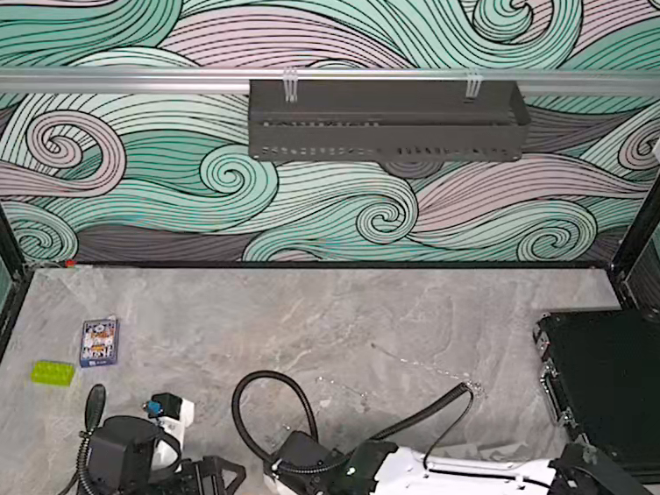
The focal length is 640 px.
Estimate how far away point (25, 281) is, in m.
1.241
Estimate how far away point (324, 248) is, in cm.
126.3
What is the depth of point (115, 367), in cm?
108.8
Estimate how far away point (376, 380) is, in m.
1.071
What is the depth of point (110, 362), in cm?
107.5
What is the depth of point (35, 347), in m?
1.101
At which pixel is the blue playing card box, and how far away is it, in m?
(100, 337), 1.104 m
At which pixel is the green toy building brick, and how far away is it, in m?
(58, 375), 1.055 m
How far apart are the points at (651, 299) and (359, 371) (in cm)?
58.4
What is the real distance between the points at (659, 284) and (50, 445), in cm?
109.6
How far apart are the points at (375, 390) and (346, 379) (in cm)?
5.4
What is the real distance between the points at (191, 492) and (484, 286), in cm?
72.3
